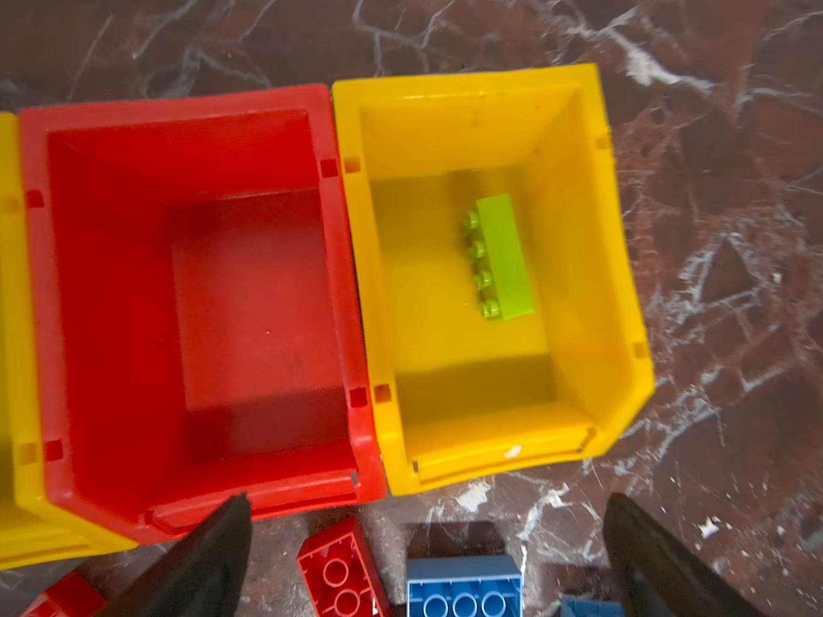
Input: Assess: does a 88 mm forward motion of the gripper take the fingertips past the red container located at (201,354)? Yes or no?
Output: No
Input: To come in line with the gripper, should the red container located at (201,354) be moved right or left in this photo?
Output: Right
Input: From the gripper, is the blue brick located at (462,592) toward the right or left edge of the image?
Output: Right
Input: Hey, the gripper's getting a bit close to the lime green lego located at (495,247) — which way should it scoot sideways to line up?
Output: Right
Input: With a forward move of 100 mm, do the fingertips end up beyond where they'd be level with the lime green lego located at (495,247)? Yes or no?
Output: No
